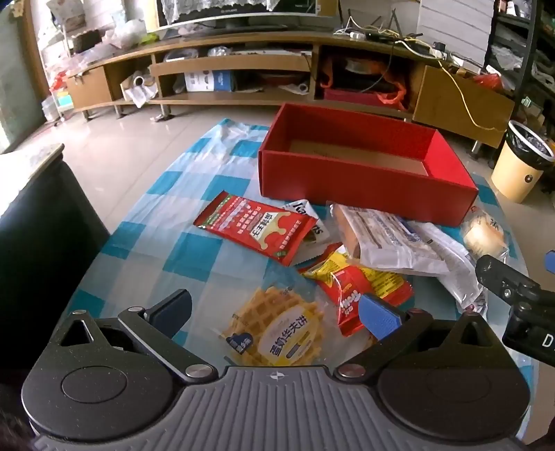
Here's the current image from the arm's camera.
Q: How far away from the viewer does the spot at (259, 406) sit in cm?
A: approx. 4.8 centimeters
Q: camera to the spot at (282, 115) distance pls
In cm, please.
A: approx. 37.8 centimeters
Q: So how much further back is the spot at (335, 54) than the spot at (224, 334), then in cm?
A: approx. 60.4 centimeters
Q: From where this photo was taken, how far away is the spot at (125, 109) in cm?
A: approx. 122.7 centimeters
Q: is the camera less than 70 centimeters away from the spot at (160, 61)
(Y/N)
A: N
Q: How far is the spot at (257, 145) from me, looking through this camera in cm?
A: approx. 43.0 centimeters
Q: Estimate, in the real 3D scene, the distance from the spot at (282, 115) to the spot at (259, 406). In cm, please.
A: approx. 39.9 centimeters
